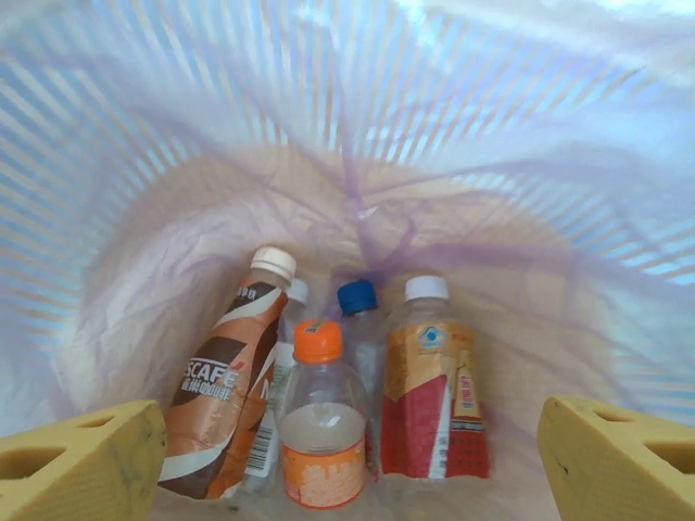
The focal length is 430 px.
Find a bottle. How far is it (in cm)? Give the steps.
Pixel: (220, 398)
Endpoints: (188, 495), (270, 246)
Span in pixels = sqrt((270 - 188)^2 + (495 - 246)^2) = 262 px
True span: about 16.0 cm
Depth = focal length * true span / span in pixels = 430 * 16.0 / 262 = 26.3 cm
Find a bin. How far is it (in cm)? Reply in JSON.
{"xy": [497, 145], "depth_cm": 16.3}
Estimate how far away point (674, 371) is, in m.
0.146
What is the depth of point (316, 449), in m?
0.260
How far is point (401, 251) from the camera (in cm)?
28.2
